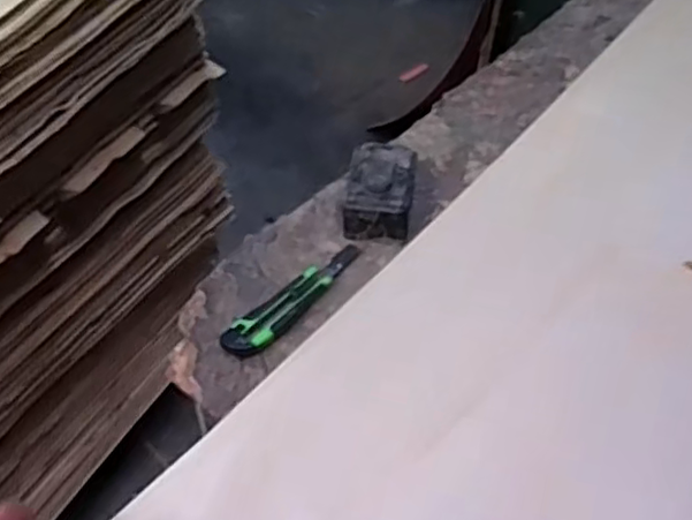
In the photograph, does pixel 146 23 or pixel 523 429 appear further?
pixel 146 23

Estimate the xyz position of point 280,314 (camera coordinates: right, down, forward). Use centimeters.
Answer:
(-7.0, 5.9, 77.4)

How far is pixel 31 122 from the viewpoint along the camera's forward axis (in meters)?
0.893

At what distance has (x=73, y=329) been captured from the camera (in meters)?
1.126

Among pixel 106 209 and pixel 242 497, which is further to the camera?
pixel 106 209

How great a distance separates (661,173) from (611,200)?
8.8 cm

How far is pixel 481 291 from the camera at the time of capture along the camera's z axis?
675 mm

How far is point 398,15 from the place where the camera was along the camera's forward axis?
8.466 ft

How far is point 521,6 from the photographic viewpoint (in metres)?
1.464

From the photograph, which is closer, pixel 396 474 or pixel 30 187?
pixel 396 474

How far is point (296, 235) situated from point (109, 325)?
492 mm

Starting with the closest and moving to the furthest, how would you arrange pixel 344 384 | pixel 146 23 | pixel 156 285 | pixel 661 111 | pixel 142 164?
pixel 344 384
pixel 661 111
pixel 146 23
pixel 142 164
pixel 156 285

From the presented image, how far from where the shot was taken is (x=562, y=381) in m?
0.611

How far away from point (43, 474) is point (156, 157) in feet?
1.866

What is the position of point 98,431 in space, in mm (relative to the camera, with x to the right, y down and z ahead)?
(-448, 311, 1286)

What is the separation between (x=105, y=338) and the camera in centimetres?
121.0

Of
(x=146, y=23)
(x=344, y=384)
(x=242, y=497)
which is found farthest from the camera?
(x=146, y=23)

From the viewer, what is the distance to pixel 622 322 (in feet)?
2.187

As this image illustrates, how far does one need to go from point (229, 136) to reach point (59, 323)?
3.527 feet

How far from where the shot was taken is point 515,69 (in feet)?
3.469

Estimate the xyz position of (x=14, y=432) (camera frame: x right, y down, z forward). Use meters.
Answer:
(-0.513, 0.268, 1.099)

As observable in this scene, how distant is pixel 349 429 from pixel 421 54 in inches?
77.46

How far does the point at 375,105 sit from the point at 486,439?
1682 mm
